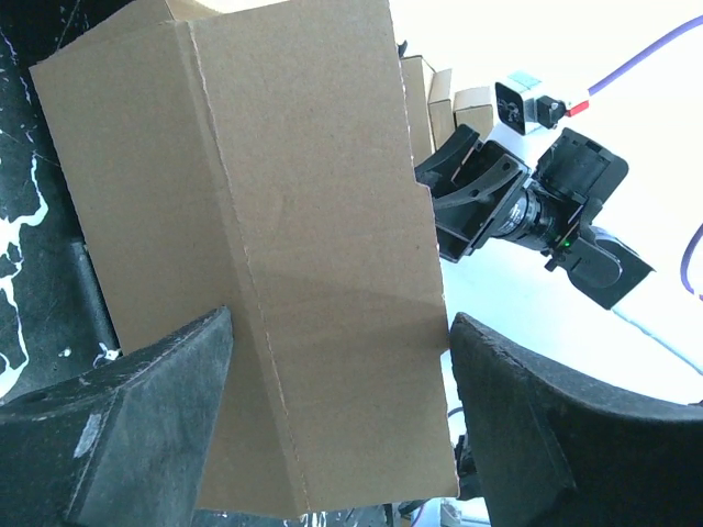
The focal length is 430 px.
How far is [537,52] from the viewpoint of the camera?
773mm

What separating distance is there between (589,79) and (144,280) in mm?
849

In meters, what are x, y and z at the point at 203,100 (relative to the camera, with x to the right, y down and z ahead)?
(-0.042, -0.050, 0.128)

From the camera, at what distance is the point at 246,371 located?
0.149 m

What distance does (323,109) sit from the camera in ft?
0.411

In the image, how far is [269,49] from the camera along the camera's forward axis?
0.123 m

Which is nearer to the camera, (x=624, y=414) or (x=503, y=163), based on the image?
(x=624, y=414)

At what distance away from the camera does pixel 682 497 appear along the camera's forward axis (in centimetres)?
5.0

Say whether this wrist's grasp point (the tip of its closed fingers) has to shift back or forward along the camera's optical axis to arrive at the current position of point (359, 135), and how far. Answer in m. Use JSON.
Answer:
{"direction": "back", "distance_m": 0.023}

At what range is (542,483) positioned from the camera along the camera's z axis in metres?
0.078

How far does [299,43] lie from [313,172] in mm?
36

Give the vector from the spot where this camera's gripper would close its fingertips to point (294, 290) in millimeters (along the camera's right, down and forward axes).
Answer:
(-14, -11, -10)

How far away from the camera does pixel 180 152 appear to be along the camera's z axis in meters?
0.134

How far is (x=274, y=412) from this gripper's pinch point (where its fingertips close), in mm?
40

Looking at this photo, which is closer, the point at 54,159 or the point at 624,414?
the point at 624,414

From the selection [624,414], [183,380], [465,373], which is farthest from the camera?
[465,373]

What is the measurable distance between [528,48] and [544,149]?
46.9cm

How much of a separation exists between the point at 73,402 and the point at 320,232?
0.081 metres

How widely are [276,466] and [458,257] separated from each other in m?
0.293

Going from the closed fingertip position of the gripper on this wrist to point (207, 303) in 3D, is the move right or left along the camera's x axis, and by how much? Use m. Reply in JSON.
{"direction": "left", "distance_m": 0.045}

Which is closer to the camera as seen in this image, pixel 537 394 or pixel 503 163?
pixel 537 394

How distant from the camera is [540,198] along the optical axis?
0.438 meters

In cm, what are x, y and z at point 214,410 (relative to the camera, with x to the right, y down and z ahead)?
(-3.9, 4.4, 13.0)

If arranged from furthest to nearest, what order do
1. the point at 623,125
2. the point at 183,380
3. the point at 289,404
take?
the point at 623,125 > the point at 289,404 > the point at 183,380

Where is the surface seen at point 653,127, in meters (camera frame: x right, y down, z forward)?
(0.524, -0.234, 0.719)

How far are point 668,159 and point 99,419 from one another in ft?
2.930

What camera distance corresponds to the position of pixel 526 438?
84 mm
